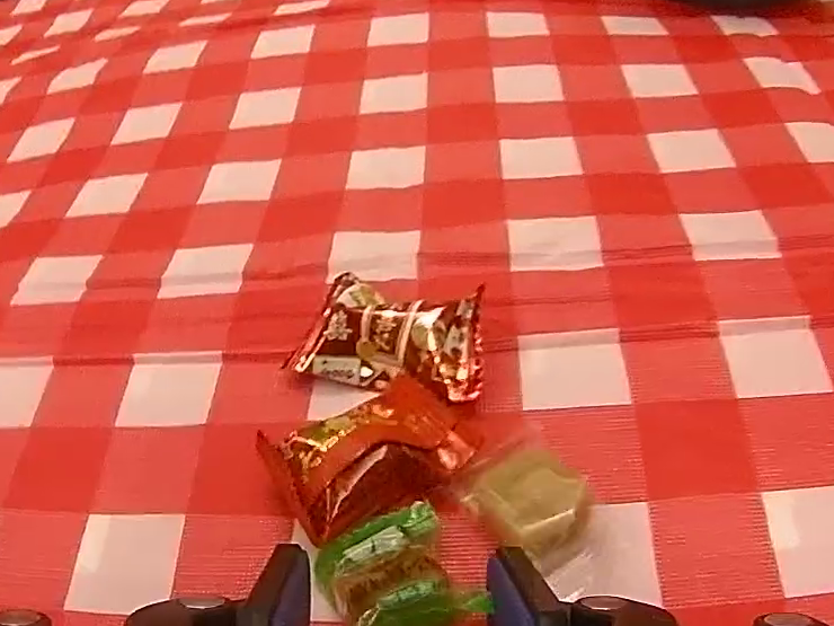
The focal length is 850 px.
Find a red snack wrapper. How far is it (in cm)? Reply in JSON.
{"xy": [362, 340], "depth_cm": 22.4}
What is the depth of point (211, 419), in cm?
22.3
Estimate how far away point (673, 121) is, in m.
0.299
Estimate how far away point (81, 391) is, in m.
0.237
